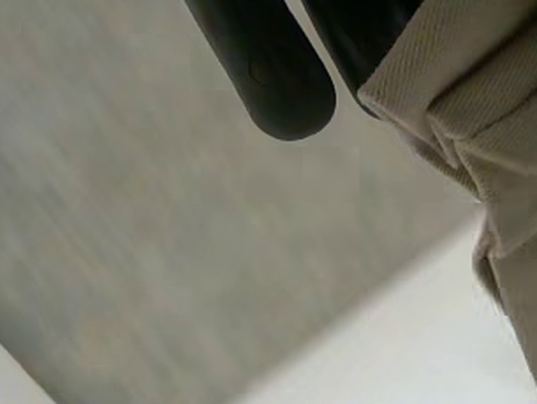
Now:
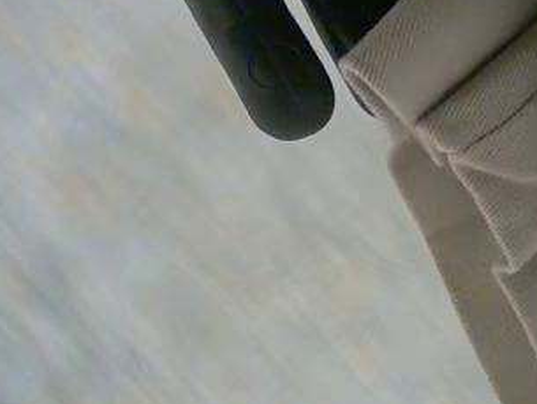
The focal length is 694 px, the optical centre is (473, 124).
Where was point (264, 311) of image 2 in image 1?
[175, 167]
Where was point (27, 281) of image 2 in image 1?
out of view
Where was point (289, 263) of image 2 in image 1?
[202, 128]
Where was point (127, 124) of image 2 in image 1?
out of view
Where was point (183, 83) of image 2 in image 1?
out of view
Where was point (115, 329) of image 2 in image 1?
[33, 166]
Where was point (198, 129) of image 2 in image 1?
out of view
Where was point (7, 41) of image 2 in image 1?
out of view
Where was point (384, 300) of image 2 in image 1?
[283, 170]
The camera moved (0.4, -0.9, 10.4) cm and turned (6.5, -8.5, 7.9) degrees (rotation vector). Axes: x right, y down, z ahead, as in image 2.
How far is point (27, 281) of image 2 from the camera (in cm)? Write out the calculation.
In image 1: out of view, so can't triangulate
Estimated depth ≈ 58.0 cm
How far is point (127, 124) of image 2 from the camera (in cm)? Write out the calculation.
In image 1: out of view, so can't triangulate
Estimated depth ≈ 59.8 cm
